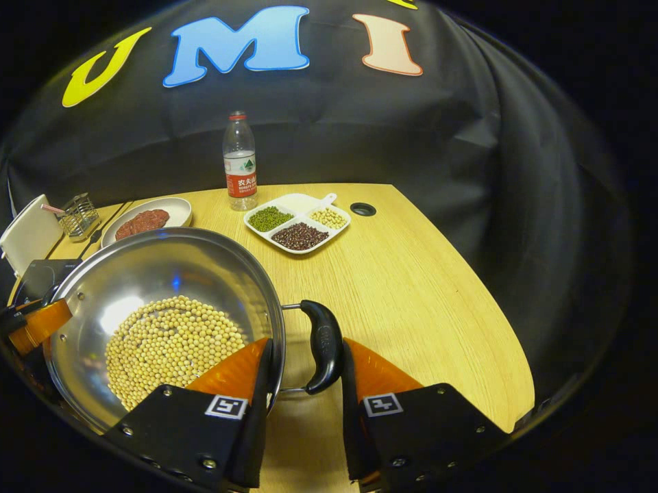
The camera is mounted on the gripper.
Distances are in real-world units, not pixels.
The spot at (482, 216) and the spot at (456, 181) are 16.7 cm apart.
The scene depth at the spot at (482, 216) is 59.7 cm.
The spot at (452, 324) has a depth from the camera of 24.1 cm.
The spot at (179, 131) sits 36.0 cm from the camera.
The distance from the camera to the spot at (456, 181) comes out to 55.5 cm.
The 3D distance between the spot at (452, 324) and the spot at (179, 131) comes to 67.2 cm.
